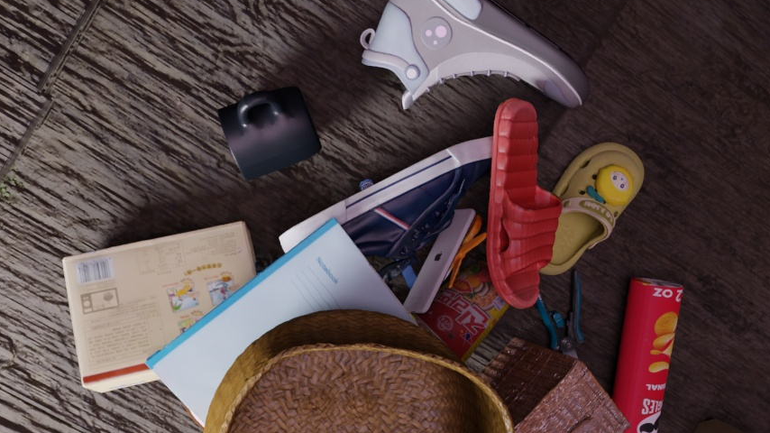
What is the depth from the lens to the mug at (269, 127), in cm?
92.4
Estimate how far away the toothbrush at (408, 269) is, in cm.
102.4
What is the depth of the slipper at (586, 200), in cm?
102.2
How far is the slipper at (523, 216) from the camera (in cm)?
96.1
